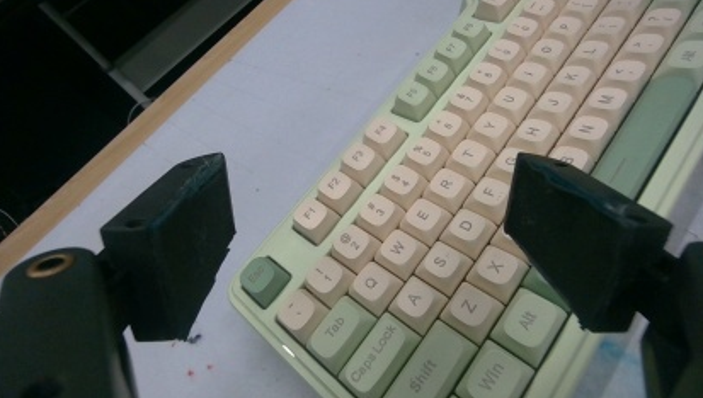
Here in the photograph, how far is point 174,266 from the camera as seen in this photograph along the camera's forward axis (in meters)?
0.074

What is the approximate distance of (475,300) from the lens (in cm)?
13.7

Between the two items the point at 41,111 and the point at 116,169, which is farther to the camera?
the point at 41,111

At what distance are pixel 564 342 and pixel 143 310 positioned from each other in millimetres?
130

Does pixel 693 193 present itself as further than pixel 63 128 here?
No

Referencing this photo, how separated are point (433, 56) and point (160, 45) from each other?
157.2 cm

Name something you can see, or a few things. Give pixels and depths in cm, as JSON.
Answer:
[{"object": "keyboard", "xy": [433, 242], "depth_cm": 16.0}]

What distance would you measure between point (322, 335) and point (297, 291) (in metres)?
0.022

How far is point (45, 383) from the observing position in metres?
0.046

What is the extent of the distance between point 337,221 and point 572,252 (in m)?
0.115

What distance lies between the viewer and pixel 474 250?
0.150m

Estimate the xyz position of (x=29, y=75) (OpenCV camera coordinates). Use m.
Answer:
(-1.106, -0.425, 1.263)

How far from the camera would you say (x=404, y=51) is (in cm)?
28.6

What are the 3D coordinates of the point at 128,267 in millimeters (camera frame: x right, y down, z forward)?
(-42, 13, 69)

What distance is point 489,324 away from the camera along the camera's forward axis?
13.4 cm

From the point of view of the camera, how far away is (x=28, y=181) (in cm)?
142.7

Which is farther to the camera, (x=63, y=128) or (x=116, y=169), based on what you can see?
(x=63, y=128)

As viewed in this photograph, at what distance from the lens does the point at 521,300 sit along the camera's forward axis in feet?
0.436
